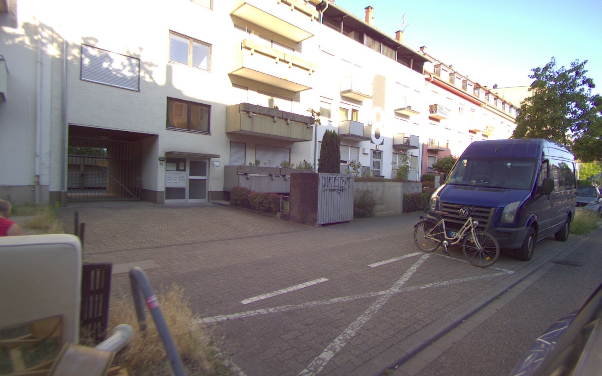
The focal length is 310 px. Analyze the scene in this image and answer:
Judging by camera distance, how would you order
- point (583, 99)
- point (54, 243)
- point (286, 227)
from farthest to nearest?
point (583, 99)
point (286, 227)
point (54, 243)

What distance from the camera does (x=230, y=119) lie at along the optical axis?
14758 millimetres

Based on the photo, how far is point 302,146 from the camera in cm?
1852

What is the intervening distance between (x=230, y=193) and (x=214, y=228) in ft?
17.2

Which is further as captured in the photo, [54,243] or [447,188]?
[447,188]

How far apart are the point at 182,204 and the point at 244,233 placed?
658 centimetres

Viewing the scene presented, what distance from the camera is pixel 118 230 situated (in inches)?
292

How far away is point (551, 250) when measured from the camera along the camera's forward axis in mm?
7087

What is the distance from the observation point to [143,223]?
8521 millimetres

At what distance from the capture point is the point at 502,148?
730 centimetres

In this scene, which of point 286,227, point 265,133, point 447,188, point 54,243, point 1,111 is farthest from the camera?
point 265,133

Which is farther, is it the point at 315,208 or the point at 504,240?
the point at 315,208

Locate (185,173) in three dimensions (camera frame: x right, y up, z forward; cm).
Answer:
(-499, 48, 1397)

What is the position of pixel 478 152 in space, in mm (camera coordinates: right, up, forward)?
(4423, 750, 7570)

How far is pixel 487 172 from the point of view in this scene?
26.8ft

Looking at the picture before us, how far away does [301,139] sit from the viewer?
1765 centimetres

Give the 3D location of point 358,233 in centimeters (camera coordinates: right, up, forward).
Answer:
(163, -124, 820)

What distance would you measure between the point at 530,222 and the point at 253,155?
490 inches

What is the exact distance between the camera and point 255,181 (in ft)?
48.0

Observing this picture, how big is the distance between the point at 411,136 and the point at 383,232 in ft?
59.3

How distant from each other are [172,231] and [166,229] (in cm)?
33

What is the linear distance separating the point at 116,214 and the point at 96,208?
160cm

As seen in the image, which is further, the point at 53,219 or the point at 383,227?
the point at 383,227
